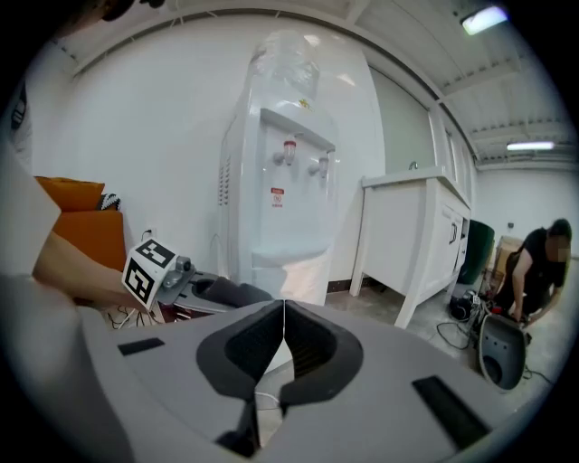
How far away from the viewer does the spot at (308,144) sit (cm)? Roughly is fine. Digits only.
33

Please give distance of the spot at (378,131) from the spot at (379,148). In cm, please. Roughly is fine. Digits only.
16

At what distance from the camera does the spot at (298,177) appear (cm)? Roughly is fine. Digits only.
34

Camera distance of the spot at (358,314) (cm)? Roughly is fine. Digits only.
69

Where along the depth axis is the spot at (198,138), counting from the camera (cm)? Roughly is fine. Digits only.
61

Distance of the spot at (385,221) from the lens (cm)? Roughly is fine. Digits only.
70

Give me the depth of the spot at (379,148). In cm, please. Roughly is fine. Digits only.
84

